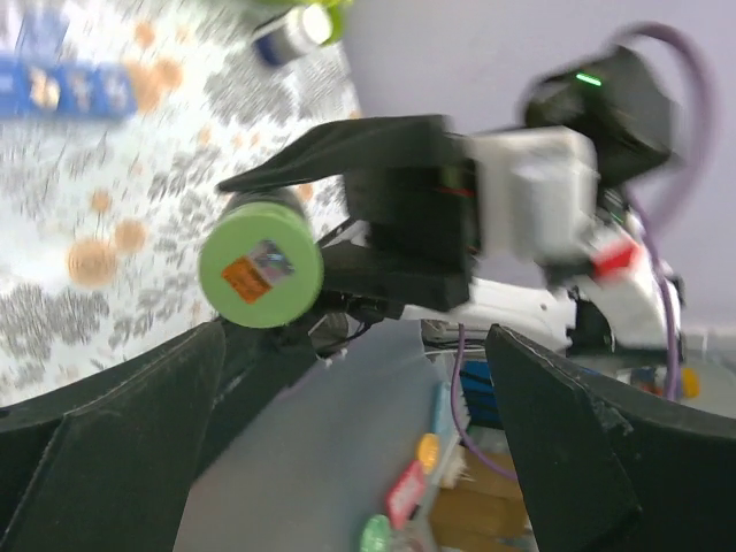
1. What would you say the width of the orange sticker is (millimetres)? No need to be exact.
roughly 12 millimeters
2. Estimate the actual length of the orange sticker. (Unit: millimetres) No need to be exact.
roughly 18 millimeters
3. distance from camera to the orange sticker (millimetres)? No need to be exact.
roughly 182 millimeters
